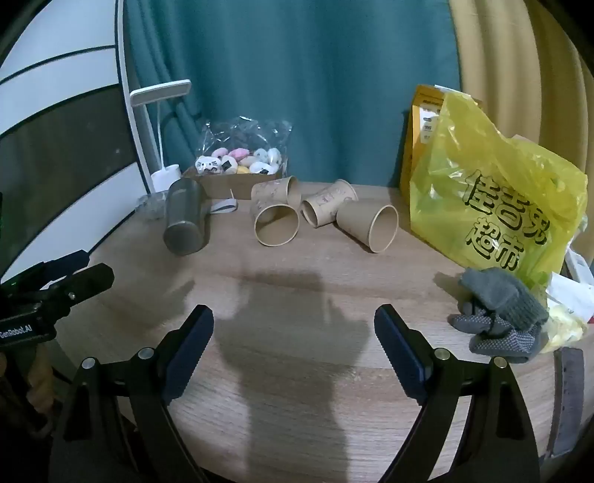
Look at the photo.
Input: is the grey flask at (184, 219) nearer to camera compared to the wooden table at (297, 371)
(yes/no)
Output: no
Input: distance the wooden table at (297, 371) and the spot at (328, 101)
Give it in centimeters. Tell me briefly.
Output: Looks like 52.0 centimeters.
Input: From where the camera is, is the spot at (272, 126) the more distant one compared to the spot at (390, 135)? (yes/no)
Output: yes
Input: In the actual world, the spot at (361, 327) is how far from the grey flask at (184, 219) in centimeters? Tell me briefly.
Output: It comes to 29.9 centimeters.
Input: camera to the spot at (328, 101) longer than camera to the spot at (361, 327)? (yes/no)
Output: yes
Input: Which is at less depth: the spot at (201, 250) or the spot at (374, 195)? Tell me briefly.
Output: It's the spot at (201, 250).
